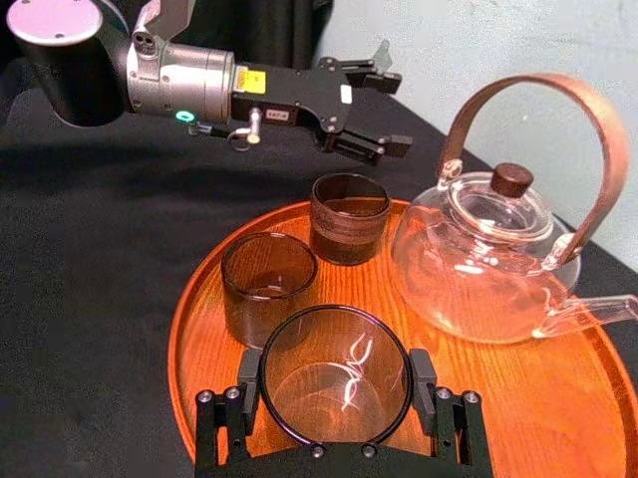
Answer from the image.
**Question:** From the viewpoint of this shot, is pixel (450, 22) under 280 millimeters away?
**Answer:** no

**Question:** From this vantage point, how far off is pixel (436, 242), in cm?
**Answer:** The range from the camera to pixel (436, 242) is 29.2 centimeters.

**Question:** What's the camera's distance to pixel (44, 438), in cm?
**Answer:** The distance from the camera to pixel (44, 438) is 23.0 centimeters.

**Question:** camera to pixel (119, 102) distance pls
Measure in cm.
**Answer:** The camera is separated from pixel (119, 102) by 30.7 centimeters.

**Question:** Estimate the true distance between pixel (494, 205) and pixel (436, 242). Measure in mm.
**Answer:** Pixel (436, 242) lies at a distance from pixel (494, 205) of about 50 millimeters.

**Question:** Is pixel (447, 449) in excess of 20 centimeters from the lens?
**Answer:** no

